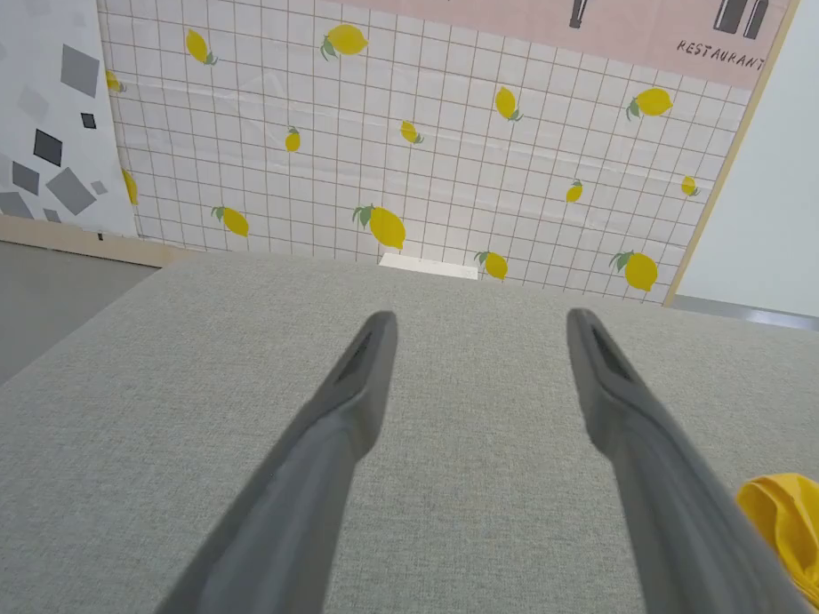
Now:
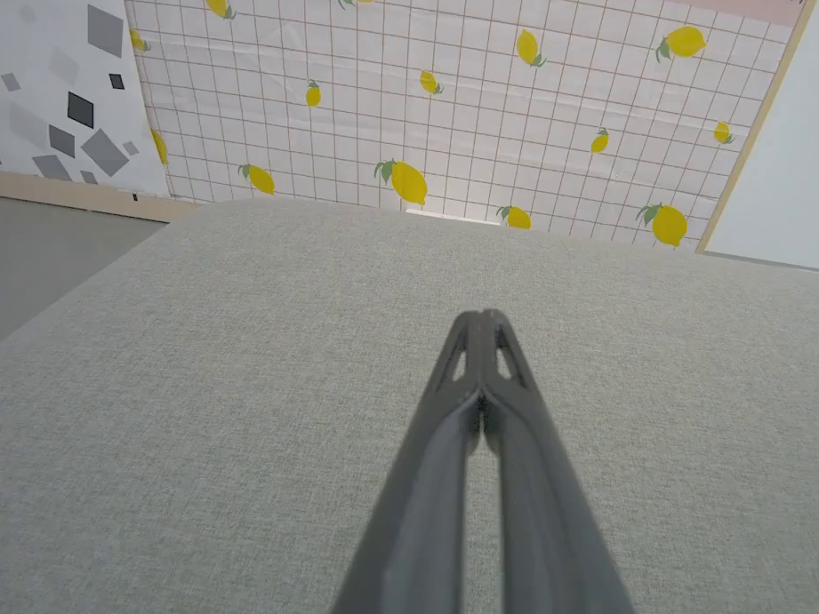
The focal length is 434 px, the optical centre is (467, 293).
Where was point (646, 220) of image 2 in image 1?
[619, 267]
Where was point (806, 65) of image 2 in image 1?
[762, 123]
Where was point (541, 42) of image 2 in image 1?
[518, 98]
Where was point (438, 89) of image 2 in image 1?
[419, 139]
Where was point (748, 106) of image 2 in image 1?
[712, 161]
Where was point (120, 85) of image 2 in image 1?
[92, 125]
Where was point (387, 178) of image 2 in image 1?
[365, 222]
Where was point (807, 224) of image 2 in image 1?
[768, 269]
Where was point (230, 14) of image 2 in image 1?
[211, 60]
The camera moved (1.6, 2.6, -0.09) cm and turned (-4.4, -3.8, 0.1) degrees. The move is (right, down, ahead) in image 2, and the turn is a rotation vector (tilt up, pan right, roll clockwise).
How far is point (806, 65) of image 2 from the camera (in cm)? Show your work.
Match in image 1: (762, 123)
Lens distortion: too large to triangulate
Depth ~ 93.1 cm
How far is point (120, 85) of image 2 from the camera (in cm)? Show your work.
Match in image 1: (92, 125)
Lens distortion: too large to triangulate
Depth ~ 88.8 cm
